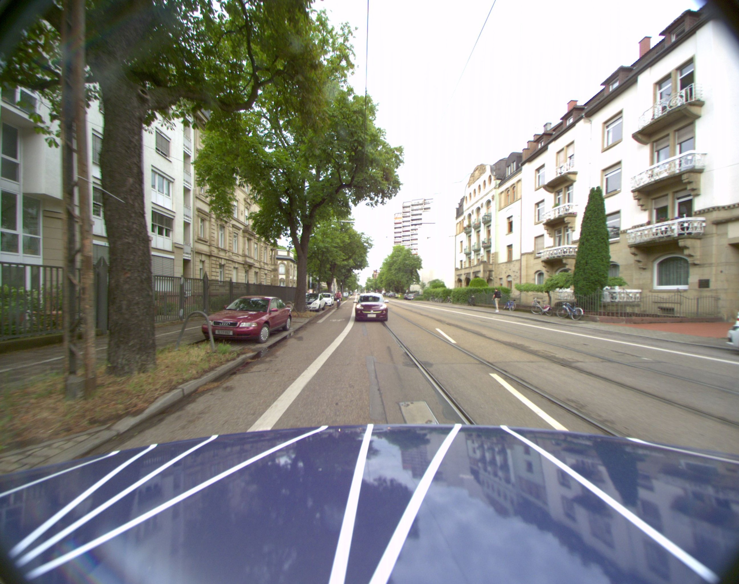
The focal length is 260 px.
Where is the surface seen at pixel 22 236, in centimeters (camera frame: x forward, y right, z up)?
(1093, -1469, 245)

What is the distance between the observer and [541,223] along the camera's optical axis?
2607cm

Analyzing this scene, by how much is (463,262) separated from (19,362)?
154 ft

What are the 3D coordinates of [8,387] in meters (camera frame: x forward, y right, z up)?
(4.19, -5.86, -1.49)

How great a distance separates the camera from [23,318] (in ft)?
21.4

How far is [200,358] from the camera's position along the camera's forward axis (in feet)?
18.9

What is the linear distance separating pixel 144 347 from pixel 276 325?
4.96 metres

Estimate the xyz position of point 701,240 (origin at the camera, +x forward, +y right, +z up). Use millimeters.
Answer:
(13597, 17317, 2823)

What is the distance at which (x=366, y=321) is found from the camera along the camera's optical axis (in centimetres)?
1286

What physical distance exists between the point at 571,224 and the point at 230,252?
31984 mm

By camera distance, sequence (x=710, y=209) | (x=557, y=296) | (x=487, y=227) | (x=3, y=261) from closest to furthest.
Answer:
(x=3, y=261), (x=710, y=209), (x=557, y=296), (x=487, y=227)

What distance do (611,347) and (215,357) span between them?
11205mm

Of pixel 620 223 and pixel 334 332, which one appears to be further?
pixel 620 223

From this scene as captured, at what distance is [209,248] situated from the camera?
78.0 feet

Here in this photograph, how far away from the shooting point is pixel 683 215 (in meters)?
16.5

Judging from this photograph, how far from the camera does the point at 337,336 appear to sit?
966cm

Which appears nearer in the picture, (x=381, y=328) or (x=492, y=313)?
(x=381, y=328)

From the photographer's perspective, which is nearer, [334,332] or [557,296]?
[334,332]

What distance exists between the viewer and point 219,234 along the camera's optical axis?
2534 centimetres

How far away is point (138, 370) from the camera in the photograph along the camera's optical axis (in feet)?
13.4

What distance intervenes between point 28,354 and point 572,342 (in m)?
14.8

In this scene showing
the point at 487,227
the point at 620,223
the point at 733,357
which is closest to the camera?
the point at 733,357

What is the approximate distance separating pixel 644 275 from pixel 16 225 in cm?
3245
